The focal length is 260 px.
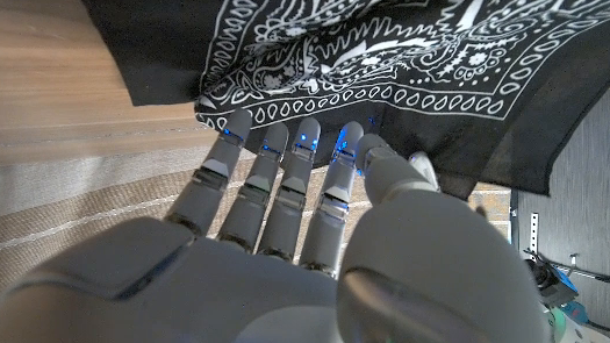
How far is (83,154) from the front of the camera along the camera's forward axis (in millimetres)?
491

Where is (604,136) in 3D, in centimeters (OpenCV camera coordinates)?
(164.8, -17.2, 143.7)

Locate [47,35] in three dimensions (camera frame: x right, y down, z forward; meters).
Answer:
(-0.119, -0.057, 0.125)

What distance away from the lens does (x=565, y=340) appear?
228 mm

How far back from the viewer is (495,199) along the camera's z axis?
0.921 m

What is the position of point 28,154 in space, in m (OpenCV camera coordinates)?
(-0.440, -0.024, 0.415)

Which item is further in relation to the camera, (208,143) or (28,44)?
(208,143)

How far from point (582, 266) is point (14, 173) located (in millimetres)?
2615

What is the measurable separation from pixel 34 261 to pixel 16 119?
1.485ft

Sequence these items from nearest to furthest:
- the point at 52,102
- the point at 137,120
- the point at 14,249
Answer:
the point at 52,102 < the point at 137,120 < the point at 14,249

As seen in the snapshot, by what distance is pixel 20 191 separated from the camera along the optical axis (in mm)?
509

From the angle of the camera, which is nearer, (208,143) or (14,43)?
(14,43)

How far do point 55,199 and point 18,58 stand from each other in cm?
54.1

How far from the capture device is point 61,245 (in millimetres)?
526

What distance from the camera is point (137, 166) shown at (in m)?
0.576

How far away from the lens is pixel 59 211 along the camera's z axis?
52.8 cm

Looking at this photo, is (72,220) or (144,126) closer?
(144,126)

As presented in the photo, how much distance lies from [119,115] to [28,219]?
45.9cm

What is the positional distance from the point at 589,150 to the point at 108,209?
225.2 centimetres

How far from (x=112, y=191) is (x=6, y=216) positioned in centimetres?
18.0

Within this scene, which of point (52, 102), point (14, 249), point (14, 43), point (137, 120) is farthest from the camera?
point (14, 249)

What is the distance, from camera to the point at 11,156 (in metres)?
0.415

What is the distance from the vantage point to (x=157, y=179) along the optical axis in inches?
23.13
